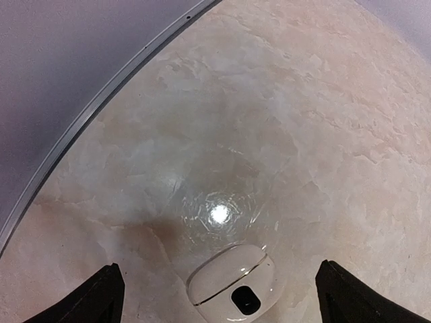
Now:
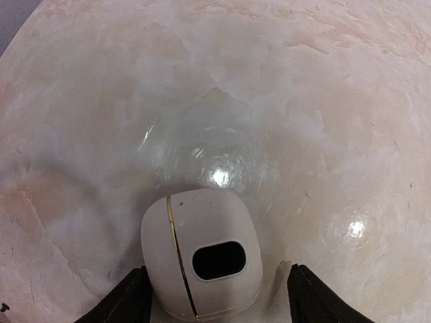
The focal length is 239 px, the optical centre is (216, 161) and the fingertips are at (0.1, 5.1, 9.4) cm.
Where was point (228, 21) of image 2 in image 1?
[321, 130]
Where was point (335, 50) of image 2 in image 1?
[380, 160]
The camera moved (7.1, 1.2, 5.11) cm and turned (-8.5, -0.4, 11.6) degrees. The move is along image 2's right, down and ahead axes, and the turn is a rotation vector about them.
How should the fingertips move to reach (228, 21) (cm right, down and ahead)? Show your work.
In image 1: (321, 130)
Lens distortion: too large to triangulate
Estimated depth ≈ 12.2 cm
Right of the camera ≈ 0.7 cm
Down from the camera ≈ -8.1 cm
Offset = (right, down, depth) − fingertips = (0.7, -8.1, 12.2) − (0.1, 5.1, 9.4) = (0.6, -13.2, 2.8) cm
Would closing now pinch that exact spot? no
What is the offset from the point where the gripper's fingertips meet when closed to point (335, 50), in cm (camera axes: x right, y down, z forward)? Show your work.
In image 1: (380, 160)
Lens distortion: too large to triangulate
Estimated depth ≈ 12.5 cm
Right of the camera ≈ 7.4 cm
Down from the camera ≈ -7.0 cm
Offset = (right, down, depth) − fingertips = (7.4, -7.0, 12.5) − (0.1, 5.1, 9.4) = (7.3, -12.1, 3.1) cm
Would closing now pinch that exact spot? no
